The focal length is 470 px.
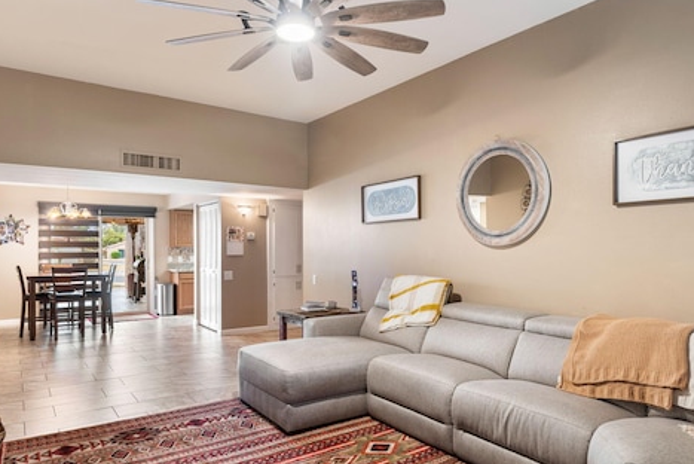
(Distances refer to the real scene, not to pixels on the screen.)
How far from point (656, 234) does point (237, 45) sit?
3.18 metres

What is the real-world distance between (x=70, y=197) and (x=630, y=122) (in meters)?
9.57

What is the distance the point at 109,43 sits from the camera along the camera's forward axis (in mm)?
3593

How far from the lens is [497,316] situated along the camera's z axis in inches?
131

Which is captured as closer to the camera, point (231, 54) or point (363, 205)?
point (231, 54)

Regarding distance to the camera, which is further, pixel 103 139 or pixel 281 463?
pixel 103 139

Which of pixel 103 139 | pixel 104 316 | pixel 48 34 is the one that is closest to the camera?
pixel 48 34

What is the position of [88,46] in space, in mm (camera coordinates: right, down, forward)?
(-1998, -1429, 3643)

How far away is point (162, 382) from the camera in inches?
178

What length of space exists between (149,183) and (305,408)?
339 cm

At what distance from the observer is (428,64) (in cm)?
414

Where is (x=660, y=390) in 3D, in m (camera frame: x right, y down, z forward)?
(1.52, 0.77, 2.25)

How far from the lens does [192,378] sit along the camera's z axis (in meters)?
4.67

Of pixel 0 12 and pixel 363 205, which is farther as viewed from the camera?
pixel 363 205

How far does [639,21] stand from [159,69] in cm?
364

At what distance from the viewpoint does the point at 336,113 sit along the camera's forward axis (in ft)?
18.0

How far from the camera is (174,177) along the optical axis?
16.4ft

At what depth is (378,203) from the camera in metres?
4.88

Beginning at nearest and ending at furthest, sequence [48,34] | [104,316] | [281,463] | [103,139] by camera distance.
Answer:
[281,463] → [48,34] → [103,139] → [104,316]

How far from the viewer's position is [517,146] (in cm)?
350

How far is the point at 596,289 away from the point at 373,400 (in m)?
1.70

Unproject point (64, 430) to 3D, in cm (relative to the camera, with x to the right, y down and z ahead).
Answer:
(-200, 141, 333)

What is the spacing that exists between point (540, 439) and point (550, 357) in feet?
2.15
